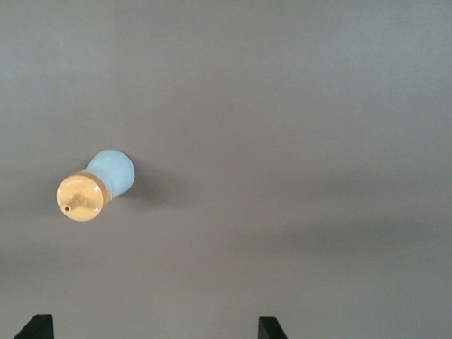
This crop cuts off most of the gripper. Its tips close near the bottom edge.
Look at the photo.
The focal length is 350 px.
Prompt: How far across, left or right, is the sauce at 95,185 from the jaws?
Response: Left by 8.1 centimetres.

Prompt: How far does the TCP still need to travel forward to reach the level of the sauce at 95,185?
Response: 22.3 centimetres.

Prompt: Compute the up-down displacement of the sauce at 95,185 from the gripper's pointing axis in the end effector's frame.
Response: Up by 4.7 centimetres.

